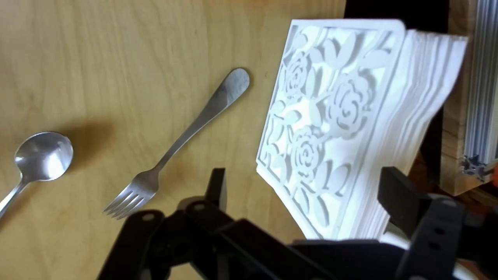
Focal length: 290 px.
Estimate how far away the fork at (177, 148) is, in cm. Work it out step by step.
Real span ≈ 20.6 cm
Opposite edges: (115, 217), (247, 73)
Span in the image = √((247 - 115)² + (217 - 73)²) = 195 px
Distance = focal length × real span / span in the image = 290 × 20.6 / 195 = 30.6 cm
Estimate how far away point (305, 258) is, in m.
0.08
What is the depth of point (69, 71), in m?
0.25
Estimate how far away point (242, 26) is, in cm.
27.1
